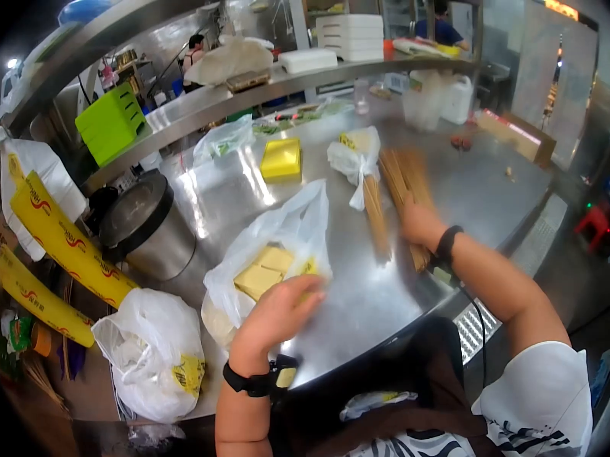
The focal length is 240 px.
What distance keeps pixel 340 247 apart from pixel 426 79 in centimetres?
80.5

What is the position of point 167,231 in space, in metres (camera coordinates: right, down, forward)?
(-0.318, 0.010, 0.474)

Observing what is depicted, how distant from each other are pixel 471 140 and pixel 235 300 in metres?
0.957

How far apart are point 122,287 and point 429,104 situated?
3.794ft

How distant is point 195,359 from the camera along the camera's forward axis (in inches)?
12.45

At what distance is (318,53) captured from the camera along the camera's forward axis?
1.420 ft

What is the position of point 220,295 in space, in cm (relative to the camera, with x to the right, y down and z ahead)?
(-14.3, 11.3, 36.8)

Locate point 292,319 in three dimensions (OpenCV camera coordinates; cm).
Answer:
(-1.6, 11.5, 28.2)

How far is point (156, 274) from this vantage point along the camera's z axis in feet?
1.605

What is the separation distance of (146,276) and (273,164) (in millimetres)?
482

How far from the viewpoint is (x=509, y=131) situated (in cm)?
77.3

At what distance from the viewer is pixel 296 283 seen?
0.315 m

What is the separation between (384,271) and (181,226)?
477 mm

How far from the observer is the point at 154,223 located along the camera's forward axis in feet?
1.347

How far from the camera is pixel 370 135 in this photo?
2.078 ft

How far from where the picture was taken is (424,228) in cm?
36.7

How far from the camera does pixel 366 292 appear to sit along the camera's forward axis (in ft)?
1.351
